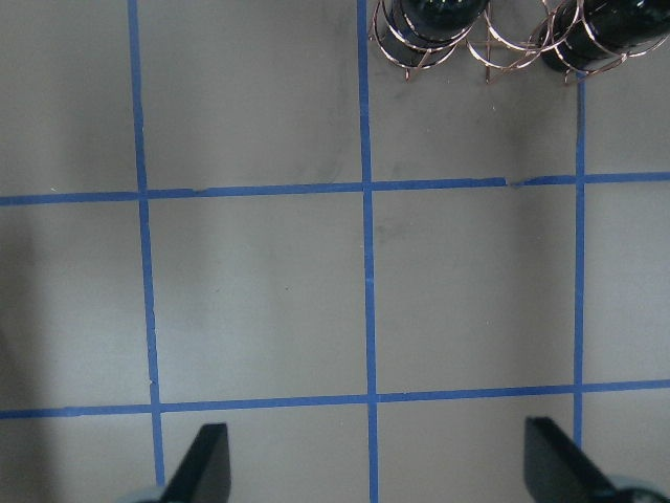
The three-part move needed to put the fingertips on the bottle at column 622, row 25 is 21.4 cm right, 21.6 cm up and 24.1 cm forward.
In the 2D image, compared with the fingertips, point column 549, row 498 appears lower.
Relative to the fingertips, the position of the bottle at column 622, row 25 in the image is higher.
